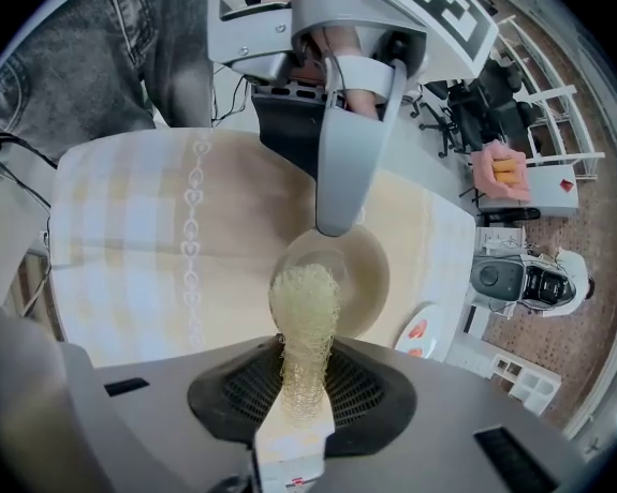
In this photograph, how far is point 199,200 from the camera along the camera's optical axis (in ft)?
0.449

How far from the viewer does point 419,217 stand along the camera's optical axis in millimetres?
226

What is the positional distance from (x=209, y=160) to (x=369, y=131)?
0.485 ft

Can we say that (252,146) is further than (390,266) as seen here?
No

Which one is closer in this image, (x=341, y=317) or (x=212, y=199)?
(x=212, y=199)

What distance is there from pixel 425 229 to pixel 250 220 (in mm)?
260

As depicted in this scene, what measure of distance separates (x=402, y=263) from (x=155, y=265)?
0.311 m

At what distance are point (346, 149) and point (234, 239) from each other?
126 millimetres

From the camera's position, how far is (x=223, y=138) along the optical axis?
138 mm

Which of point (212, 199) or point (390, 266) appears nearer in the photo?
point (212, 199)

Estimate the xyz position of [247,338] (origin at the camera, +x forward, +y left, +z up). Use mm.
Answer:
(159, 69, -103)

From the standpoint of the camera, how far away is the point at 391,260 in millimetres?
212

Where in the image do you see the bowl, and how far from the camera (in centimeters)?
[361,277], 16.7 centimeters

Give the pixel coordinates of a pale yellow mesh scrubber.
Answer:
(304, 301)

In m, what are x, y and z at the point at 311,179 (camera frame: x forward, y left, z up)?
(0.170, -0.004, 0.073)

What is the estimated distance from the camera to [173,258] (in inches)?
5.19

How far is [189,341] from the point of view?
0.455ft

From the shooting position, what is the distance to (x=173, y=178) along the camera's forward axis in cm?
12.6

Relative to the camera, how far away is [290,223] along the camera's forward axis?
0.167 metres
